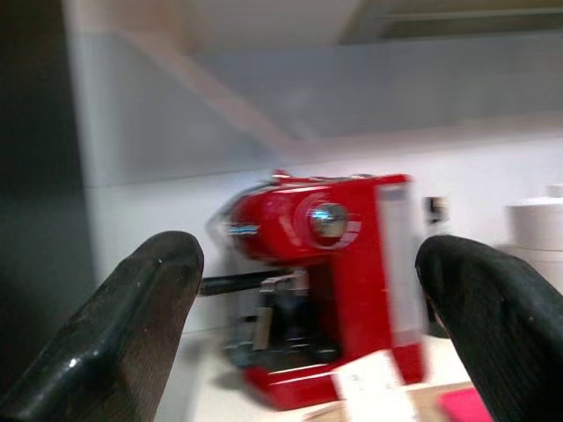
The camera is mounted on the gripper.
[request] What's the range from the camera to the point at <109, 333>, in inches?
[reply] 2.3 inches.
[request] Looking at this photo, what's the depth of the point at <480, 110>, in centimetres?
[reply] 80.4 centimetres.
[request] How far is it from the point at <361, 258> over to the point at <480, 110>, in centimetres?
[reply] 58.0 centimetres.
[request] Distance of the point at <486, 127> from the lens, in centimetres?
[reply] 80.3 centimetres.
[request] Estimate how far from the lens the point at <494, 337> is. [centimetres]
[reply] 6.8 centimetres.
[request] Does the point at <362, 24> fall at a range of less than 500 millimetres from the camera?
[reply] Nope.
